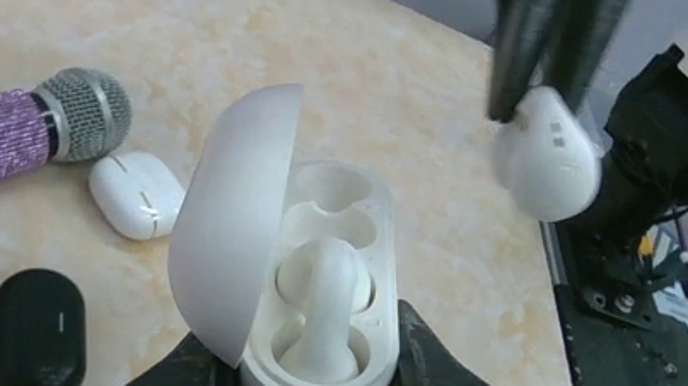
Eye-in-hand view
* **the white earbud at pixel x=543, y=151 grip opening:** 1.7 cm
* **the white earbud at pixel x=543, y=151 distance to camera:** 12.8 cm
